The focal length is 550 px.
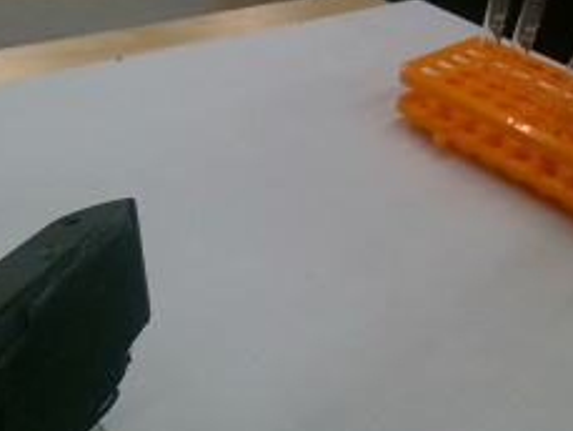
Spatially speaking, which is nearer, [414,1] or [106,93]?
[106,93]

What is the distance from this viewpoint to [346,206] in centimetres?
34.4

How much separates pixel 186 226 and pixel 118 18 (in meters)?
1.70

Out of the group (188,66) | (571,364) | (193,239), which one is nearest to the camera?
(571,364)

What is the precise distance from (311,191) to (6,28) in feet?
4.86

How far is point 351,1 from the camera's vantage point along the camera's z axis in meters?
0.70

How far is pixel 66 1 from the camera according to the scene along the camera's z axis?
1.59 metres

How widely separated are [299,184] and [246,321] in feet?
0.39

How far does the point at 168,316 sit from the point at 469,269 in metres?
0.17

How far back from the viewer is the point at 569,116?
0.36 metres

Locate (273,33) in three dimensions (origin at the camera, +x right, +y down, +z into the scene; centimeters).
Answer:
(-1.1, -18.1, 54.6)

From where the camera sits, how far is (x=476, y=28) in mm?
610

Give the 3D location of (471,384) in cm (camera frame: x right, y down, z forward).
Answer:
(8.8, 8.0, 24.9)

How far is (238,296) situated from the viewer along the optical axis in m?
0.28

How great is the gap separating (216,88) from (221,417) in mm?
287

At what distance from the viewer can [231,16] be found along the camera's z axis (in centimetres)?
62.8

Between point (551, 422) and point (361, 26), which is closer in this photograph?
point (551, 422)

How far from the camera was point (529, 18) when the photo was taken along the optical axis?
0.36 metres

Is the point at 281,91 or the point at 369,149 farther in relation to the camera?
the point at 281,91

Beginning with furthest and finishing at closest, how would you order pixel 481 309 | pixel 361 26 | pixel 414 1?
pixel 414 1, pixel 361 26, pixel 481 309

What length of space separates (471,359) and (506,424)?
0.115 feet

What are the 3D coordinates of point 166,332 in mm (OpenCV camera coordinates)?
(-55, 54, 263)

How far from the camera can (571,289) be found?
29.9 cm
